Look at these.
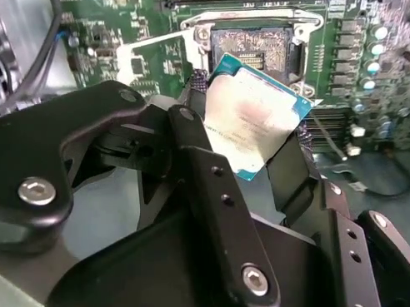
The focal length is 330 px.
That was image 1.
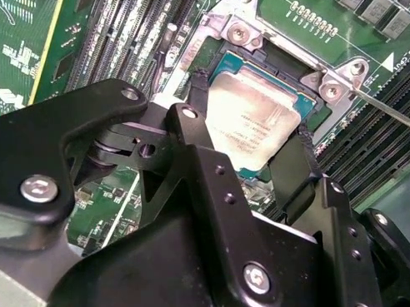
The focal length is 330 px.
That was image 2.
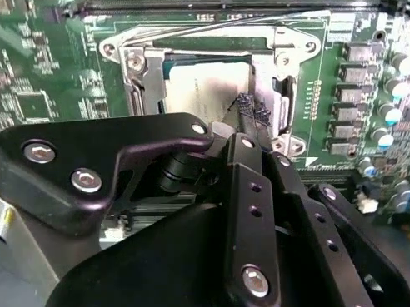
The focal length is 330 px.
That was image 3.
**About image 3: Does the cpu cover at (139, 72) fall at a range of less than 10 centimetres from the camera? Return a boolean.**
false

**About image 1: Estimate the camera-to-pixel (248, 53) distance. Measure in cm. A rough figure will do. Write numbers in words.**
twenty-four centimetres

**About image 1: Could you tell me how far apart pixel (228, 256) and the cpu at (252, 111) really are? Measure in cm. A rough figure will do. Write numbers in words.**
nine centimetres

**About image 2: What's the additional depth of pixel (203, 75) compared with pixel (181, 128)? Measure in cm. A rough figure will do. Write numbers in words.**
four centimetres

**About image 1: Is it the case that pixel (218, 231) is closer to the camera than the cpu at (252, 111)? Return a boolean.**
true

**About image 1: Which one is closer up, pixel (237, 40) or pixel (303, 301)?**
pixel (303, 301)

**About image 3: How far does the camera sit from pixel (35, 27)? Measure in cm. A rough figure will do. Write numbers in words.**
fifteen centimetres

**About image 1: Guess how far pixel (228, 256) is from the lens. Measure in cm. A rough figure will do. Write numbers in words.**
six centimetres

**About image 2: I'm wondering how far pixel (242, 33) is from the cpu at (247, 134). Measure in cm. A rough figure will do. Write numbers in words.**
four centimetres

